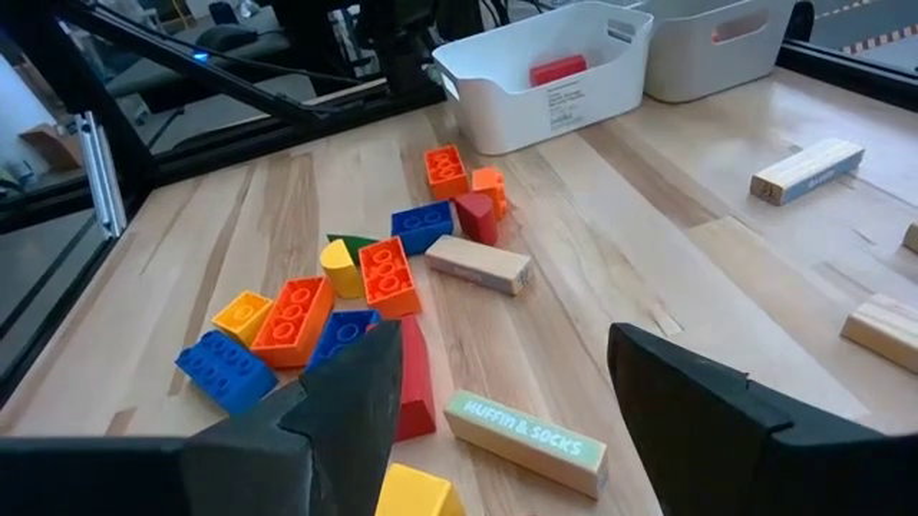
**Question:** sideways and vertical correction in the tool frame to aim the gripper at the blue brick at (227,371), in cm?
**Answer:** 15.3 cm to the left / 10.3 cm down

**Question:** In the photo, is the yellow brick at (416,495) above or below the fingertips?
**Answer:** below

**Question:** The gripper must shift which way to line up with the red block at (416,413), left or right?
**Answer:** left

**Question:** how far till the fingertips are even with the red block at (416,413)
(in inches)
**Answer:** 3.6 in

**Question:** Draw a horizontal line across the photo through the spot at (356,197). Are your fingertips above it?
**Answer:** no

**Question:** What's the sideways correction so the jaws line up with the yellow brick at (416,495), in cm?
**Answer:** 3.0 cm to the left

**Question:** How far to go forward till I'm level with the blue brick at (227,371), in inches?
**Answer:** 5.5 in

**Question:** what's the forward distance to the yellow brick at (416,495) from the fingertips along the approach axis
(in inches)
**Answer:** 1.8 in

